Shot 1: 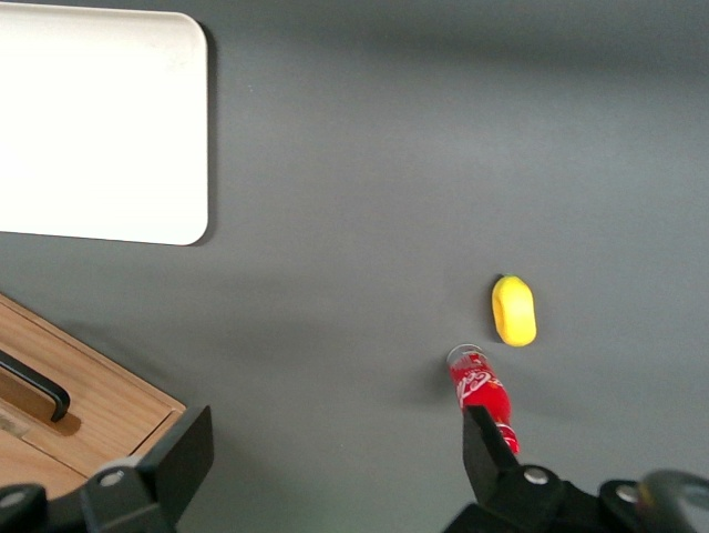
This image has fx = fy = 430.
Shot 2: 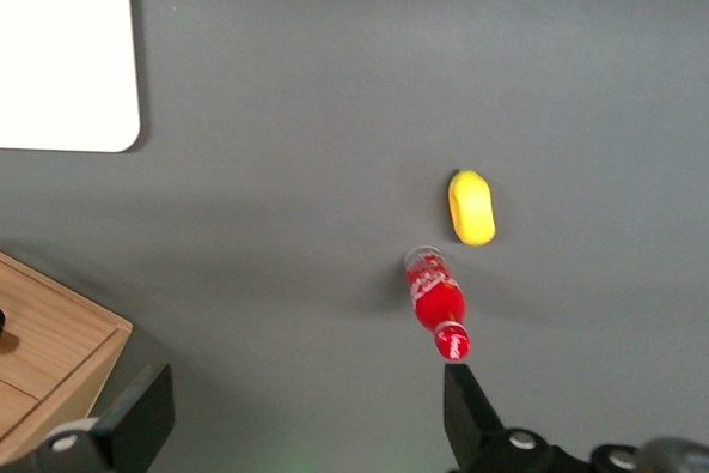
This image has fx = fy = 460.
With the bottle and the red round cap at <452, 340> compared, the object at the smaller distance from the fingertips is the red round cap.
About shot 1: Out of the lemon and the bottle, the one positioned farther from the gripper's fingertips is the lemon.
